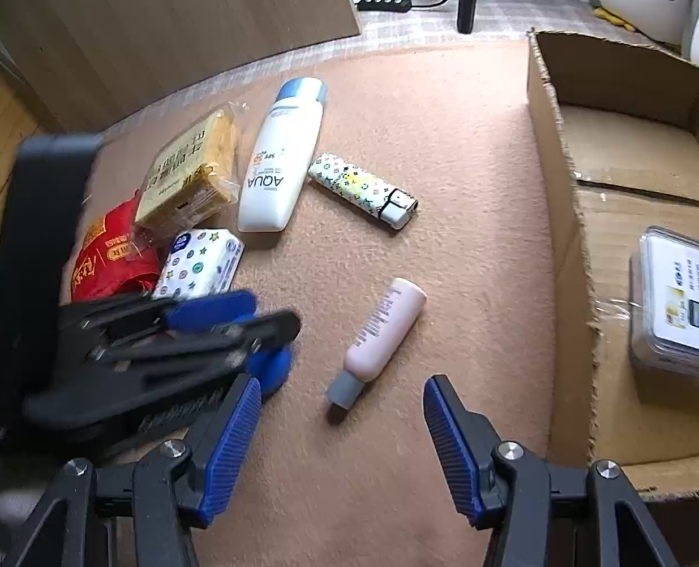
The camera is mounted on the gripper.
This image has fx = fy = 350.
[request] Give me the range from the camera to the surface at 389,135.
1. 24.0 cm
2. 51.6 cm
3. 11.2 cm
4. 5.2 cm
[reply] 1
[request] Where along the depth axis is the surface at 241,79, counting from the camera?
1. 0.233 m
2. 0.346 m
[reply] 2
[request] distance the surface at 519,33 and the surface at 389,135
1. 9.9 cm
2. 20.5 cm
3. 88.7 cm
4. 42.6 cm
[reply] 2
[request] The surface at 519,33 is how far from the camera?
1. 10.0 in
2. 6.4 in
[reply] 1
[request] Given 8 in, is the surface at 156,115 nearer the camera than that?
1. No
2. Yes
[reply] 1
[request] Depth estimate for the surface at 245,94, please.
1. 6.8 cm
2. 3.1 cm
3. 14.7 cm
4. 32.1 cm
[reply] 4
